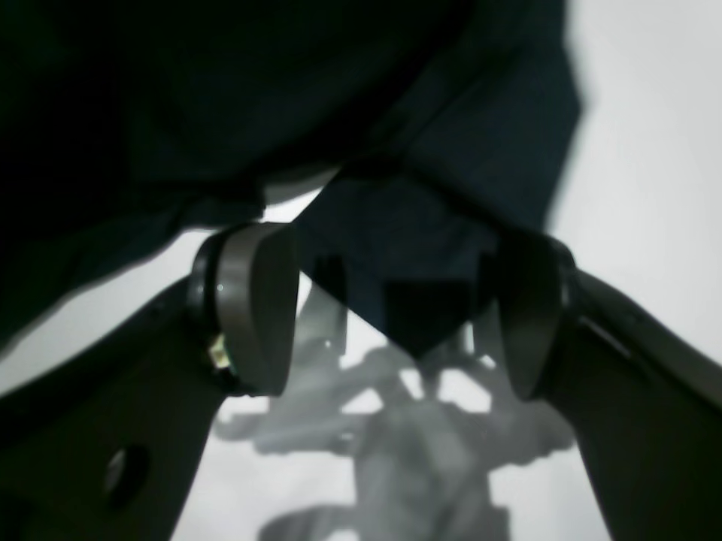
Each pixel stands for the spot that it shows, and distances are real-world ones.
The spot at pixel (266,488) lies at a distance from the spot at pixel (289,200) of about 5.4 inches.
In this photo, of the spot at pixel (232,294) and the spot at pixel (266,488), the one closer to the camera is the spot at pixel (232,294).
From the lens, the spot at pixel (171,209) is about 7.1 inches away.
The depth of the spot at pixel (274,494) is 7.8 inches.
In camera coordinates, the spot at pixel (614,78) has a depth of 6.9 inches.
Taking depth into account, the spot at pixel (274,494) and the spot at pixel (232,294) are 6.2 inches apart.
